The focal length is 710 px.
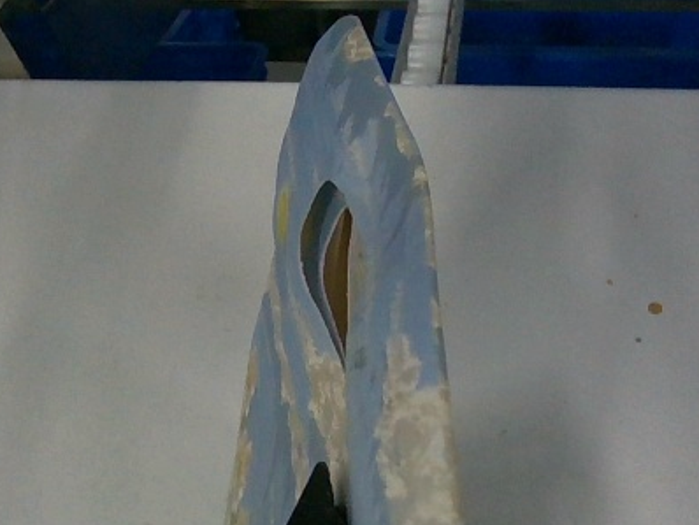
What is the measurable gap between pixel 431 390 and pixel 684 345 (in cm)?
22.9

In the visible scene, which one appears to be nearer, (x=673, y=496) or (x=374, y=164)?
(x=374, y=164)

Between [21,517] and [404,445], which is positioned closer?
[404,445]

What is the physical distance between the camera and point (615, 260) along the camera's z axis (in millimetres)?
290

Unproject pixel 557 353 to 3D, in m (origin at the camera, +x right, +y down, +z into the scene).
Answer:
(0.078, 0.035, 0.271)

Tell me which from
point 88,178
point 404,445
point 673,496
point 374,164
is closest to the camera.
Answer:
point 404,445

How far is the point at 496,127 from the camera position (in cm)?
33.2

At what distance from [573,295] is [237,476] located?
0.152 m

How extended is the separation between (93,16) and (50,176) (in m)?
0.159

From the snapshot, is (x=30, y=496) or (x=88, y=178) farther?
(x=88, y=178)

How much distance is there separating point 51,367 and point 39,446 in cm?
3.5

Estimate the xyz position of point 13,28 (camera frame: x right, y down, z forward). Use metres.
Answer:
(-0.178, -0.124, 0.366)

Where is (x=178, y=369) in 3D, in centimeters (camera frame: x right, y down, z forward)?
(-7.0, 4.4, 28.0)

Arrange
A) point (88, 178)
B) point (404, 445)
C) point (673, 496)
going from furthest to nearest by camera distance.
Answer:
point (88, 178), point (673, 496), point (404, 445)

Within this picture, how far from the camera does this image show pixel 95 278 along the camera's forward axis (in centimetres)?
30.8

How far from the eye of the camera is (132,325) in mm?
293

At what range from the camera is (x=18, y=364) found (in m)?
0.288

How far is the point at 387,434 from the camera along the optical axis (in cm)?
7.3

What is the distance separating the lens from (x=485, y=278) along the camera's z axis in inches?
11.43

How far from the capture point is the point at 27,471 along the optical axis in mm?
261

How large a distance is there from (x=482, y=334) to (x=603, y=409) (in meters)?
0.051

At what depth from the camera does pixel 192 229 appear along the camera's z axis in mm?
317

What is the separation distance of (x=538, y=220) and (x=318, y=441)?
21.4cm
